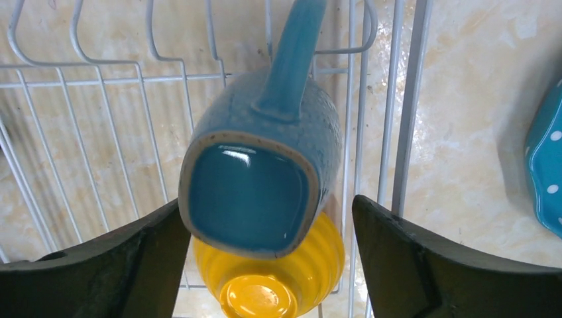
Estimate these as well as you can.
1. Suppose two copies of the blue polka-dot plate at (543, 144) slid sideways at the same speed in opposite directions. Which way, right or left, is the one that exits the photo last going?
left
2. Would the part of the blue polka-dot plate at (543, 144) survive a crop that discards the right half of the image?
no
